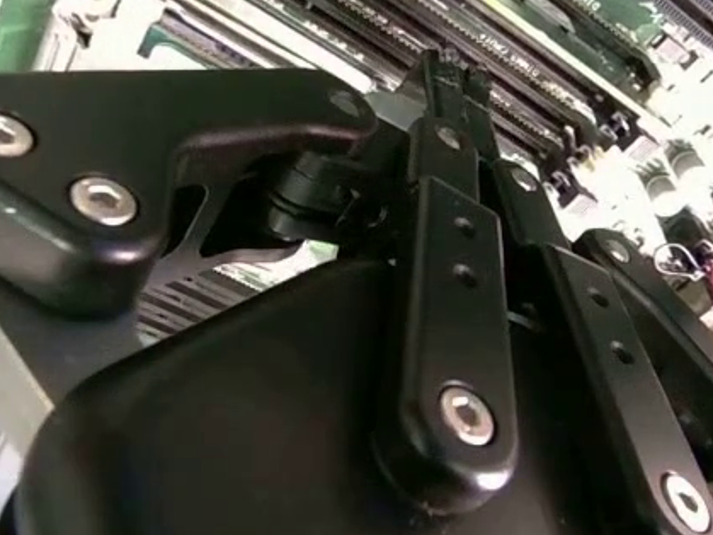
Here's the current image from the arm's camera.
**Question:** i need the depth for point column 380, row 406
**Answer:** Roughly 7.3 centimetres from the viewpoint.

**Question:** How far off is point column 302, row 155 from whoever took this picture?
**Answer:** It's about 11.2 centimetres away.

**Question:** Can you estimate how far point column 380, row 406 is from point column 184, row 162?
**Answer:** Best guess: 4.3 centimetres.

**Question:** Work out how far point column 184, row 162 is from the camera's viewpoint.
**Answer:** That's 9.2 centimetres.

